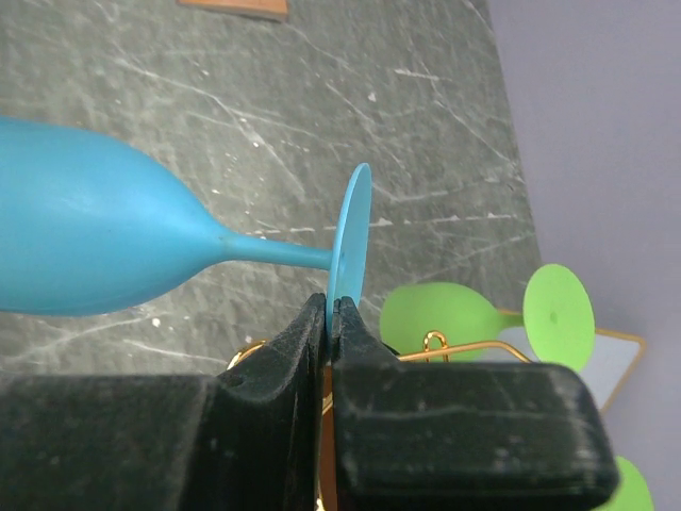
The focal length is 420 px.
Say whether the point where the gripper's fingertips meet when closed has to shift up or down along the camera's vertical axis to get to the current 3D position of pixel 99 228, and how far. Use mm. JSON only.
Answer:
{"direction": "up", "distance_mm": 25}

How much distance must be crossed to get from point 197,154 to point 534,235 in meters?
0.522

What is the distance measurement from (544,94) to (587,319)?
0.474m

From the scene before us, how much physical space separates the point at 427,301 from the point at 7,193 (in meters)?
0.299

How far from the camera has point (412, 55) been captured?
2.049 ft

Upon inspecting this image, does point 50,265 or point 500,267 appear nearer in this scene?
point 50,265

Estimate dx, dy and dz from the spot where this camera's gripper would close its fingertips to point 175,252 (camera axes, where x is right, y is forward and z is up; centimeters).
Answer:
(-6.2, 0.7, 1.7)

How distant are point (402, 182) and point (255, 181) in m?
0.205

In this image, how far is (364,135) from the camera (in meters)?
0.563

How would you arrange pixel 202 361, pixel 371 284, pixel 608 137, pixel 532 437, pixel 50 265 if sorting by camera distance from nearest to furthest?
1. pixel 532 437
2. pixel 50 265
3. pixel 202 361
4. pixel 371 284
5. pixel 608 137

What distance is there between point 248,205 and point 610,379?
513 millimetres

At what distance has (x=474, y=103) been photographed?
66.6 cm

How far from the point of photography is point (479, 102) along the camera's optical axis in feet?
2.202

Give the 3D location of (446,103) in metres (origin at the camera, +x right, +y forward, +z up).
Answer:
(0.150, 0.639, 0.228)

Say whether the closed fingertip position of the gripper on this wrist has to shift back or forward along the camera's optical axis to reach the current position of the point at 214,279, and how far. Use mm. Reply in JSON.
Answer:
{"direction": "forward", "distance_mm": 298}

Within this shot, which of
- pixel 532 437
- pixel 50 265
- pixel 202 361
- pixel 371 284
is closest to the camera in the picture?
pixel 532 437

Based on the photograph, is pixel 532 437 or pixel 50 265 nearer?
pixel 532 437

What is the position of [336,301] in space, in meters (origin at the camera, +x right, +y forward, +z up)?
(-0.004, 0.140, -0.016)

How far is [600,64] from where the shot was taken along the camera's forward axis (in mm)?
567

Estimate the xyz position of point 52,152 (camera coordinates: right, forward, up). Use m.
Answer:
(-0.109, 0.152, 0.037)

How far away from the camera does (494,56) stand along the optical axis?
70.6 cm

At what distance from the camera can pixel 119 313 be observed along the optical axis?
40.3 cm

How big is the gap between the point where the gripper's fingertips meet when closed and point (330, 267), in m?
0.016

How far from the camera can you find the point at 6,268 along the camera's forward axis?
0.144 metres

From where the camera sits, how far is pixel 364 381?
1.35 inches

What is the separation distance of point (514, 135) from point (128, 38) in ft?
1.879

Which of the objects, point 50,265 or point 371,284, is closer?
point 50,265
